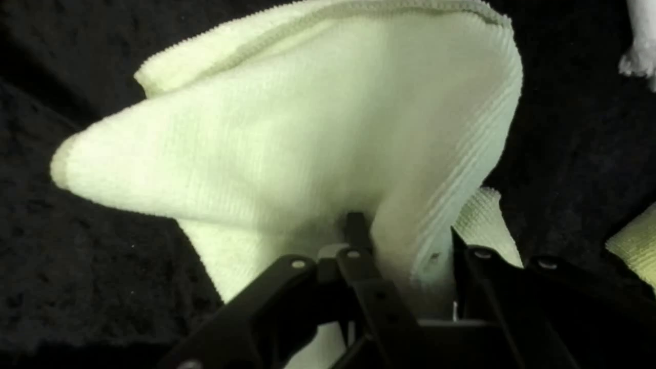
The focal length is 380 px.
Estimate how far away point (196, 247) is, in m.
0.16
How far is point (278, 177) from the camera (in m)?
0.15
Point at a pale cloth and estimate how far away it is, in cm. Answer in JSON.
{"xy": [318, 139], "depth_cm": 15.4}
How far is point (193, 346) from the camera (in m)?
0.09
